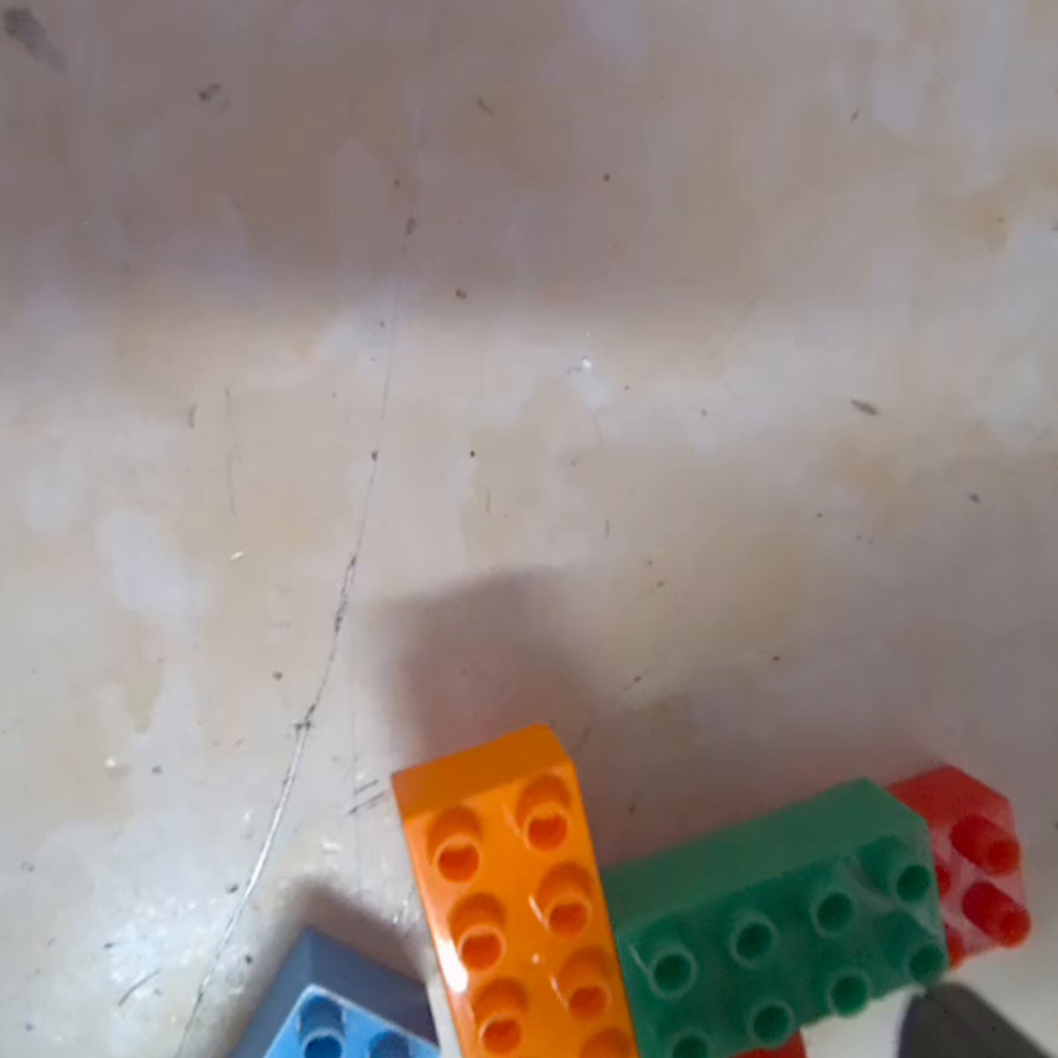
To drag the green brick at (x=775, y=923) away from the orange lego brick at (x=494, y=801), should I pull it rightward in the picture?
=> Yes
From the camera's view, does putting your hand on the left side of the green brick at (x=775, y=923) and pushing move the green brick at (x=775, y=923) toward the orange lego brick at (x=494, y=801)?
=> No
